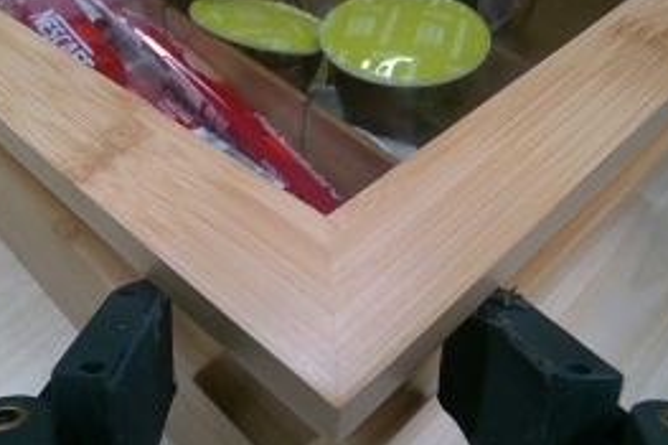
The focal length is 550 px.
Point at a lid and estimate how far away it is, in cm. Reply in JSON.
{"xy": [405, 39], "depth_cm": 17.0}
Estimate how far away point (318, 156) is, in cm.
16.5
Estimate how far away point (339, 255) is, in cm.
8.1
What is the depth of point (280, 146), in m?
0.161
